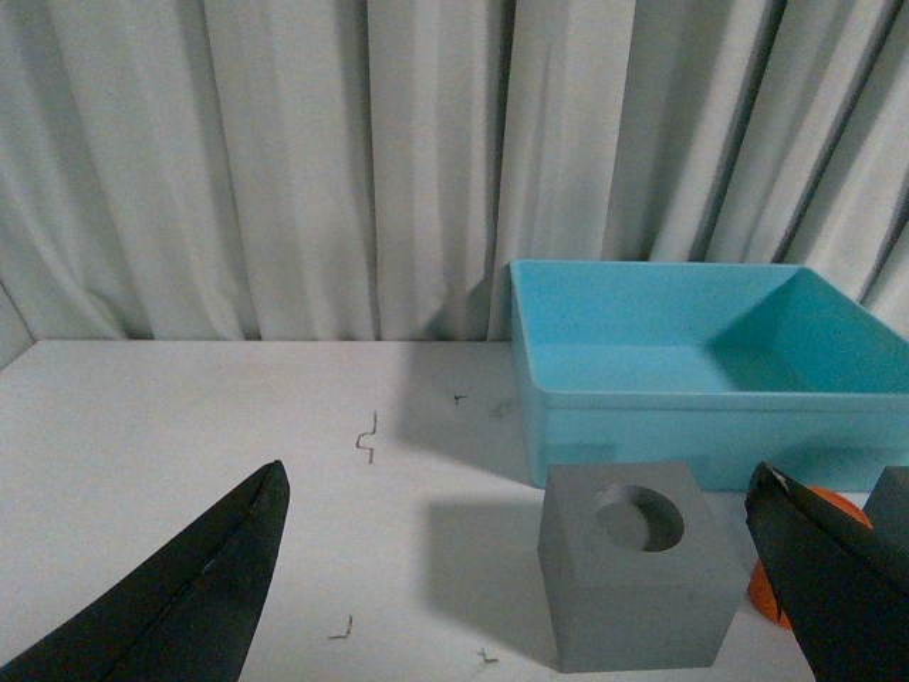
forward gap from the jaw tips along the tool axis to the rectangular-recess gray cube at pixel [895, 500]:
187 mm
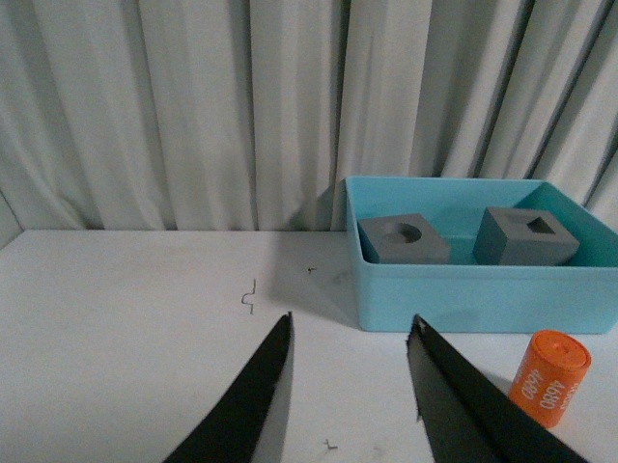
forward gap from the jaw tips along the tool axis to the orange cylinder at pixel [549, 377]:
140 mm
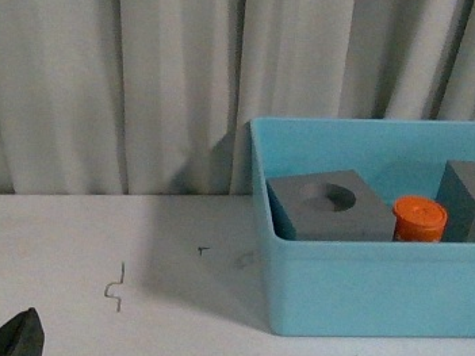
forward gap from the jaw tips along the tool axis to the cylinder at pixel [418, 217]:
304 mm
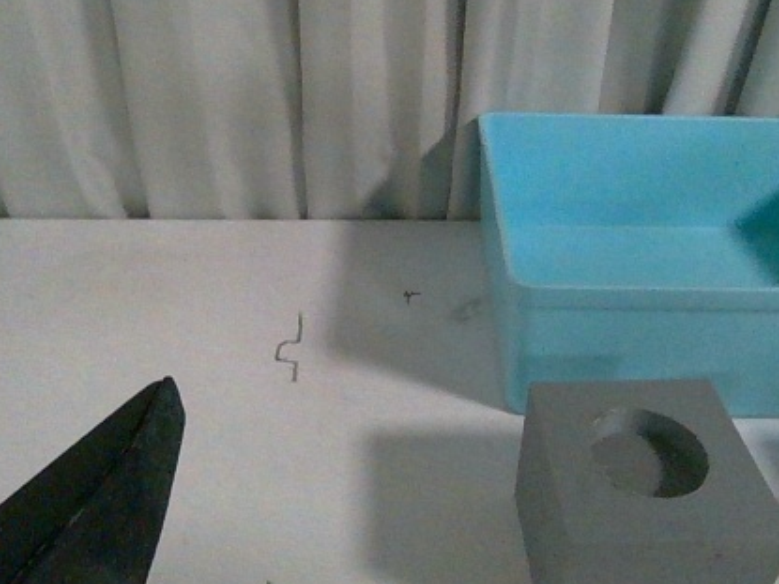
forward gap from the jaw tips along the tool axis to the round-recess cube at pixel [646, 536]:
112 mm
